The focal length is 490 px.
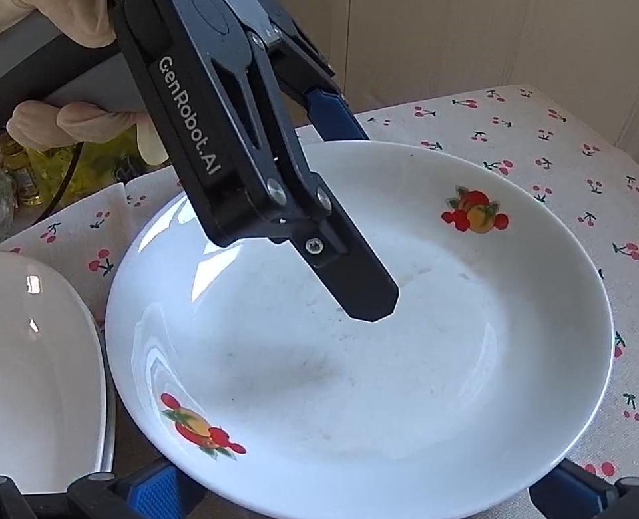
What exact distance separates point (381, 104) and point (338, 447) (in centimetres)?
94.7

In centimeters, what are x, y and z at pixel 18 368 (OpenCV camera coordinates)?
(-13.2, 4.2, 18.2)

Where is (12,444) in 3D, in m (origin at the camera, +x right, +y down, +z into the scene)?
(-0.128, 0.069, 0.164)

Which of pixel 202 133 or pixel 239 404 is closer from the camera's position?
pixel 202 133

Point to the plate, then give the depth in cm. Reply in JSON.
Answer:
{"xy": [368, 343], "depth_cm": 15.9}

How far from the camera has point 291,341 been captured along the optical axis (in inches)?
6.28

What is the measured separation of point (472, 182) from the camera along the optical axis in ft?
0.615

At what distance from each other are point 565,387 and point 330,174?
13.2cm

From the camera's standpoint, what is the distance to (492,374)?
5.73 inches

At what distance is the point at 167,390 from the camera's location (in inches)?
5.15

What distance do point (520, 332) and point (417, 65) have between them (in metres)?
0.785

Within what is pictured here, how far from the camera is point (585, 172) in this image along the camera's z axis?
267mm

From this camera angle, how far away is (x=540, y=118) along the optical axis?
309 millimetres

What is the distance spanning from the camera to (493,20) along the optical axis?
627mm

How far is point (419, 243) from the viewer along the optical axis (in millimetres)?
190

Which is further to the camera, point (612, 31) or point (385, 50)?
point (385, 50)

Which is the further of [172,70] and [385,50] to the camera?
[385,50]

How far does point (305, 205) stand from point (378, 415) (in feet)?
0.210
